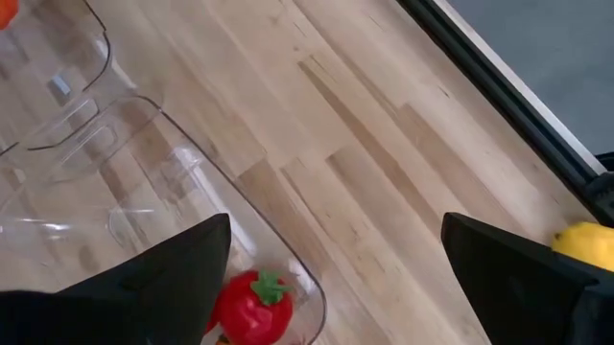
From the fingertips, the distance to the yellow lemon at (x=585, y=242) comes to 0.299 meters.
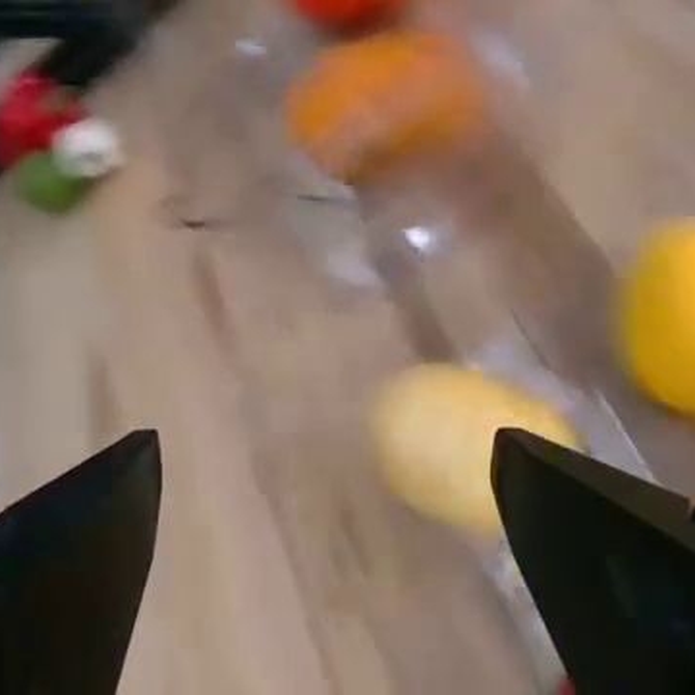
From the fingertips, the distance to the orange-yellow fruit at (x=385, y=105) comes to 0.206 meters.
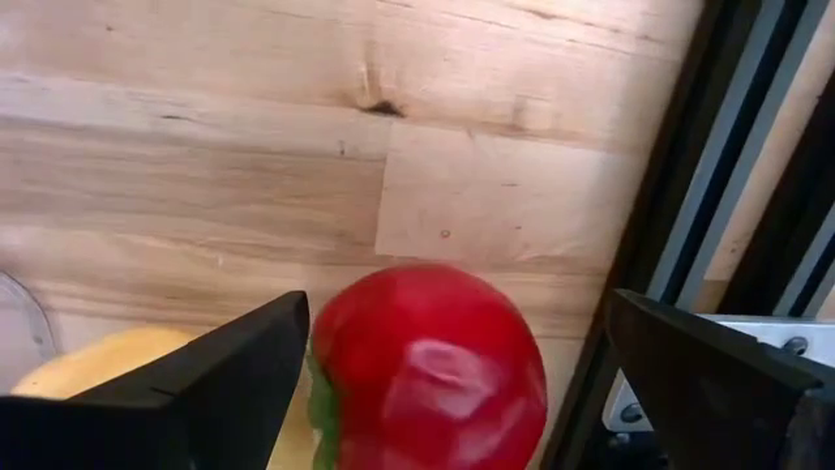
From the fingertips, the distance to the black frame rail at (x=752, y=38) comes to 0.107 meters.
